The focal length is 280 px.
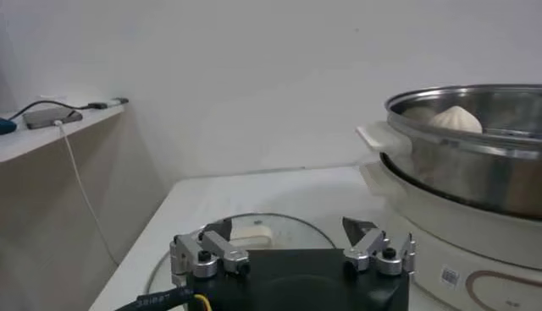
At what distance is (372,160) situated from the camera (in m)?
0.728

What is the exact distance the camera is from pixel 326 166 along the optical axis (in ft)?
2.406

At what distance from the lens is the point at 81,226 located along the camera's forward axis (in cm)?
78.8

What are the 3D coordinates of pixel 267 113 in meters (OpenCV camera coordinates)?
(-0.016, -0.108, 0.677)

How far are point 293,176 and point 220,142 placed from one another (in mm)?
202

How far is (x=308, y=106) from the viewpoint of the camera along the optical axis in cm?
67.1

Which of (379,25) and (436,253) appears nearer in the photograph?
(436,253)

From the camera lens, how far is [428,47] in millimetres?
622

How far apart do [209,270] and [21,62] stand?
2.501 ft

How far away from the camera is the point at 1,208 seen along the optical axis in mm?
755

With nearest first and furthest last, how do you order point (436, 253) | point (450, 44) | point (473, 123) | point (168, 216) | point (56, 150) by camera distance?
point (436, 253) → point (473, 123) → point (168, 216) → point (450, 44) → point (56, 150)

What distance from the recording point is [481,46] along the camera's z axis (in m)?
0.621

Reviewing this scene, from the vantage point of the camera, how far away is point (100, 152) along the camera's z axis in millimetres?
707

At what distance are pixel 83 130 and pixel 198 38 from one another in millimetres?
369

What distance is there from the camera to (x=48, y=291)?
0.875 metres

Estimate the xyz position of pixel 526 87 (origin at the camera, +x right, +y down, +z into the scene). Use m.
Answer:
(0.384, -0.107, 0.418)

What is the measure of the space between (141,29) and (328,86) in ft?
1.421

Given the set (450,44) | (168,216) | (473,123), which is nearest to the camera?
(473,123)

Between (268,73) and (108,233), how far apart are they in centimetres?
64.5

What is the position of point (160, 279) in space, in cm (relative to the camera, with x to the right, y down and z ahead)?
(-16.8, 18.0, 41.1)

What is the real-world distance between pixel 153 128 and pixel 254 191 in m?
0.297

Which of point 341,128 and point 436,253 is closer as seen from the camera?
point 436,253

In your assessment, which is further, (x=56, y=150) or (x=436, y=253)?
(x=56, y=150)
